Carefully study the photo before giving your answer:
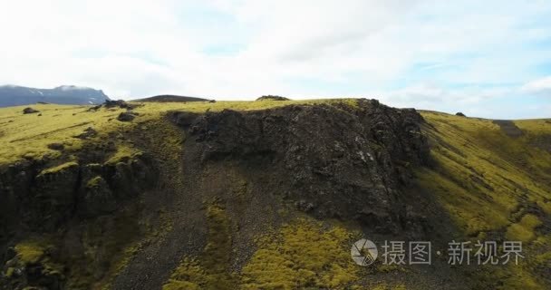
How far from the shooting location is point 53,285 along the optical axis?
7762 centimetres

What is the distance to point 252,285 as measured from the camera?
261 ft

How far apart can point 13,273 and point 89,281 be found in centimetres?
1341

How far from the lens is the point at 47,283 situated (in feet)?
254

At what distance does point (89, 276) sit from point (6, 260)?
16.1 metres

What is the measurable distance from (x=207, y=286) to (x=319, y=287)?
2133 centimetres

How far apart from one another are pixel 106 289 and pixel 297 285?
35494 mm

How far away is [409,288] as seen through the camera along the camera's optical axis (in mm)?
79562

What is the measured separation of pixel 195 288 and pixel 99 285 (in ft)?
58.7

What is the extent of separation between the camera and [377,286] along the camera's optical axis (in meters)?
79.9

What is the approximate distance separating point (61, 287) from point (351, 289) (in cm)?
5440

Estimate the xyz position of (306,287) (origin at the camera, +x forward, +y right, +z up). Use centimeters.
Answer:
(7906, 593, -2706)

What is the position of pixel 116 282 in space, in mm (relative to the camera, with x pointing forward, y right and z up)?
(78438, -29914, -25823)

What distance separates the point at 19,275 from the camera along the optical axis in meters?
76.6

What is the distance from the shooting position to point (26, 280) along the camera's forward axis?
76.4m

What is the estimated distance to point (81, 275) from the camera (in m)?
79.7

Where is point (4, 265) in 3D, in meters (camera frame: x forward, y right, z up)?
(78.56, -50.96, -22.79)

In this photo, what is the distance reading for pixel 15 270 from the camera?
77.1 metres
